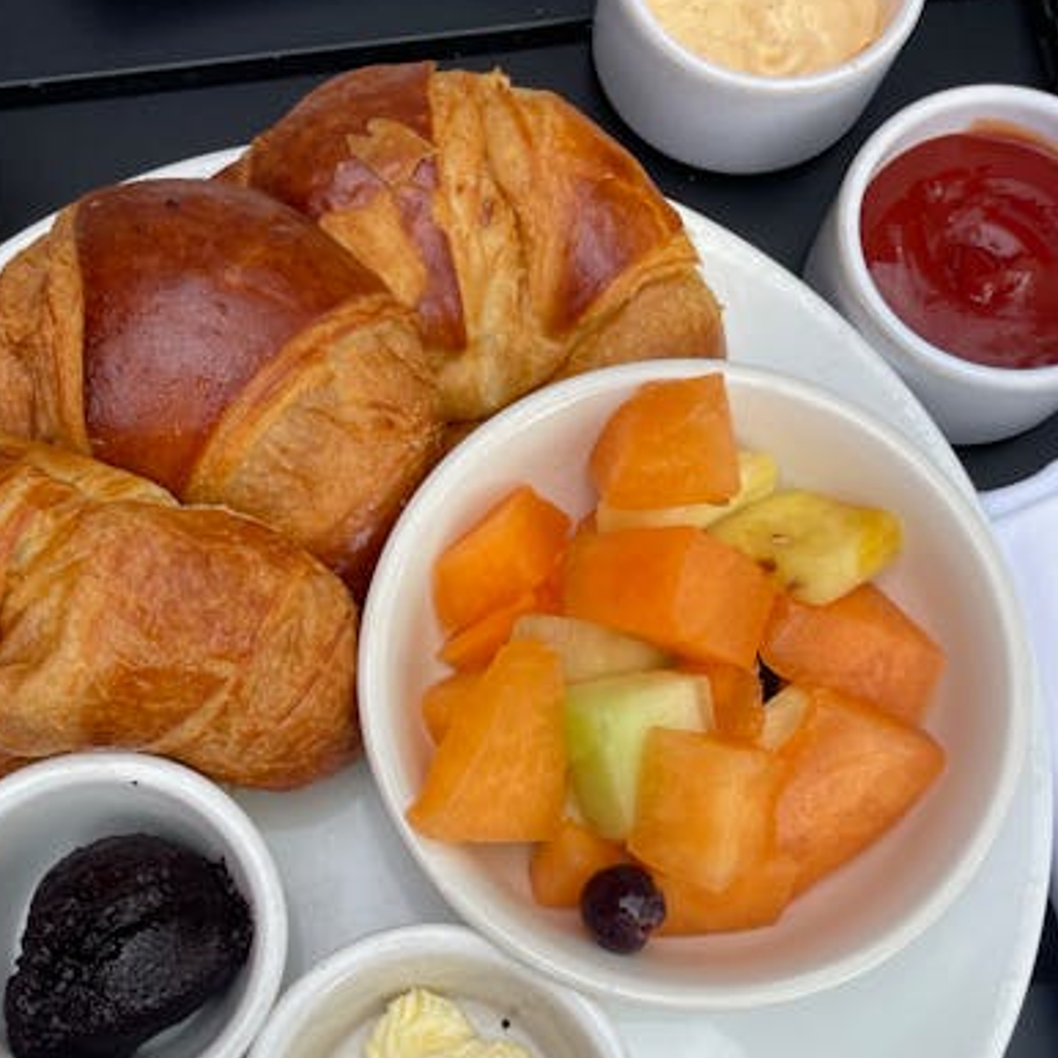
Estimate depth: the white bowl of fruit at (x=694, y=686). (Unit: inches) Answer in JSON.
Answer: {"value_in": 16.7}
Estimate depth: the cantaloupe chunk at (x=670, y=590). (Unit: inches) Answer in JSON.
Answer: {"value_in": 16.5}
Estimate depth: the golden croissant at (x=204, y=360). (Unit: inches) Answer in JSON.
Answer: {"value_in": 17.0}
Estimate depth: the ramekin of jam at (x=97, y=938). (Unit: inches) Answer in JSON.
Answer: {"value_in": 16.9}
